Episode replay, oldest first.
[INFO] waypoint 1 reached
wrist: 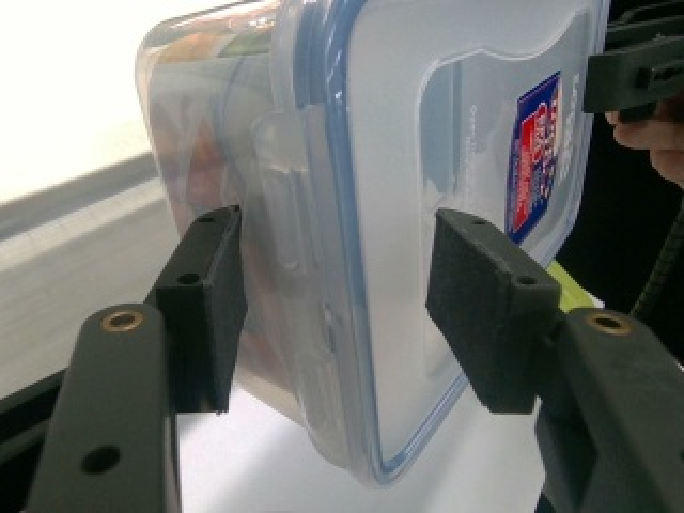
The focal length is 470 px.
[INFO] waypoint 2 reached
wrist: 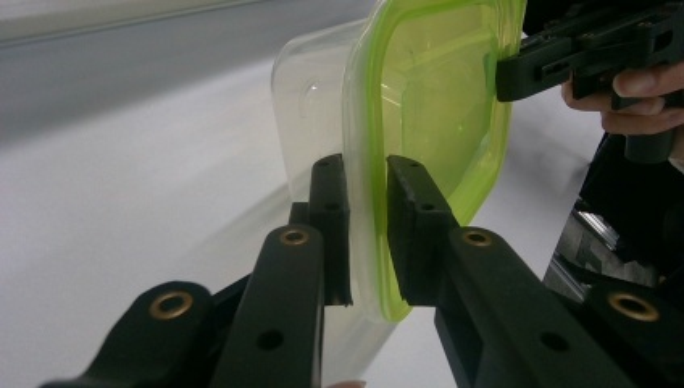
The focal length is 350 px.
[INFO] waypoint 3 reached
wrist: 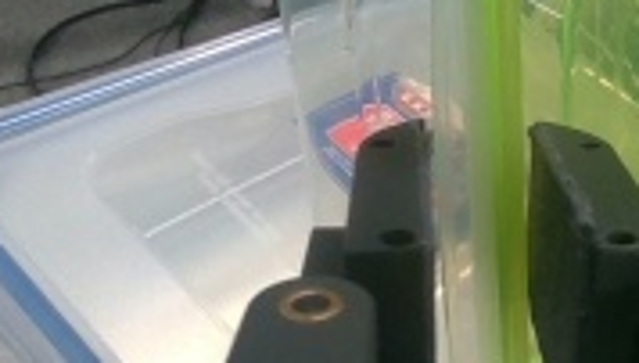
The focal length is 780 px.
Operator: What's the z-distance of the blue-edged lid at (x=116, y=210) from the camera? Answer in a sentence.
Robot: I'd say 16.8 centimeters.
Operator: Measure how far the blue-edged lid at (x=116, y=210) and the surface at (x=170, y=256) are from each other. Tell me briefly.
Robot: 1.6 centimeters or so.
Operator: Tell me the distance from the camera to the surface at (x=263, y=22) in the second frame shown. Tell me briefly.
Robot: Approximately 23.9 centimeters.
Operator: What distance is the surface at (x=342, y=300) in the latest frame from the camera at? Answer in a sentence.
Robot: The surface at (x=342, y=300) in the latest frame sits about 7.7 centimeters away.
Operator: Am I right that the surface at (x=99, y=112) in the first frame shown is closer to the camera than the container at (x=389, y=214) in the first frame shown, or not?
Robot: nope
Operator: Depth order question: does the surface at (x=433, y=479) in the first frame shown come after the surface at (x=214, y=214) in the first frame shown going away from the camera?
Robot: yep
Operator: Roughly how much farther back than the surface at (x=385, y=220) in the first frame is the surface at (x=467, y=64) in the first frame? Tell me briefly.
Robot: 2.6 centimeters, approximately.
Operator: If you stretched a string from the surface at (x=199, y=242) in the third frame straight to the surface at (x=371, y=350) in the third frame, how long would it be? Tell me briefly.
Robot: Looks like 9.9 centimeters.
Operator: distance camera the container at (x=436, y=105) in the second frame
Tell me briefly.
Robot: Somewhere near 18.4 centimeters.
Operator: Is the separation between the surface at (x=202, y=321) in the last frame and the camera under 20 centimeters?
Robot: yep
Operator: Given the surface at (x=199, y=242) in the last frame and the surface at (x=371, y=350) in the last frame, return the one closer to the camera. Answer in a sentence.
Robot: The surface at (x=371, y=350) in the last frame is closer.
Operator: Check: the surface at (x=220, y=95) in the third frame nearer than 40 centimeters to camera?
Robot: yep
